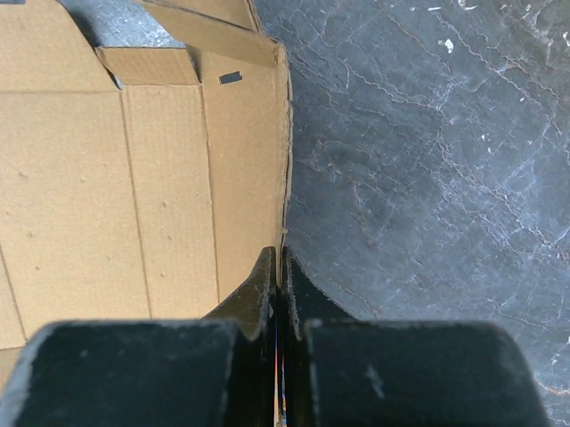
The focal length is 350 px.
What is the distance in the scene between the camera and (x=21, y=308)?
0.755 ft

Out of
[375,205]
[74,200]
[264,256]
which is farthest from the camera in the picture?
[375,205]

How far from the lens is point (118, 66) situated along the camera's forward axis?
18.8cm

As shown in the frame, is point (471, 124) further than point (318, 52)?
Yes

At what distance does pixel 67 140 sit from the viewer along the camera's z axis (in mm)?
201

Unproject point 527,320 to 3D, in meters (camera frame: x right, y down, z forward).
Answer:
(0.201, 0.088, 0.283)

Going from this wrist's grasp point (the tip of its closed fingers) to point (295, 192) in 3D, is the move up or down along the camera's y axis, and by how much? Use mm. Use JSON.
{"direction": "up", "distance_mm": 33}

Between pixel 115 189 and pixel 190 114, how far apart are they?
6.5 cm

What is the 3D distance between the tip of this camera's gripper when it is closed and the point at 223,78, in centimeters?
10.8

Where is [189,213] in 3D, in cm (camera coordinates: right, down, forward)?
(-5.9, -0.1, 22.0)

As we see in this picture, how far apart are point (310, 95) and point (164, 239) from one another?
5.09 inches

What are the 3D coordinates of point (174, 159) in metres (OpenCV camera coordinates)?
(-0.066, -0.033, 0.210)

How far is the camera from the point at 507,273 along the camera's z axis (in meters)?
0.27

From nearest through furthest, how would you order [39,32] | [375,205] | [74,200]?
[39,32] → [74,200] → [375,205]

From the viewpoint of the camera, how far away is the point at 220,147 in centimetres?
20.9

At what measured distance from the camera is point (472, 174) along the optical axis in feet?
0.79

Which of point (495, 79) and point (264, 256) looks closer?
point (264, 256)

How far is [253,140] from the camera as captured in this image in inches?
8.10

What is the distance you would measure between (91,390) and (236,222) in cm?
19.6

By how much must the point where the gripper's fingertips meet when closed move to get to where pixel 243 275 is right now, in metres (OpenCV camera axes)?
(-0.025, 0.024, 0.091)

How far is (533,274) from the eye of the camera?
27.0cm

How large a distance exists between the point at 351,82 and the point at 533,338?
26.3 cm

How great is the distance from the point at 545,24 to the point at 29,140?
0.32 m

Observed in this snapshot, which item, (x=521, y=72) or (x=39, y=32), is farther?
(x=521, y=72)

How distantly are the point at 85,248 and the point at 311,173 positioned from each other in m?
0.15

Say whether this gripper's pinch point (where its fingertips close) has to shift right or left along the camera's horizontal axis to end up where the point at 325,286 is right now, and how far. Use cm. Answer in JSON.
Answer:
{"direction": "right", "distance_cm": 3.3}

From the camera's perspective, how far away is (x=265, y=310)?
3.35 inches
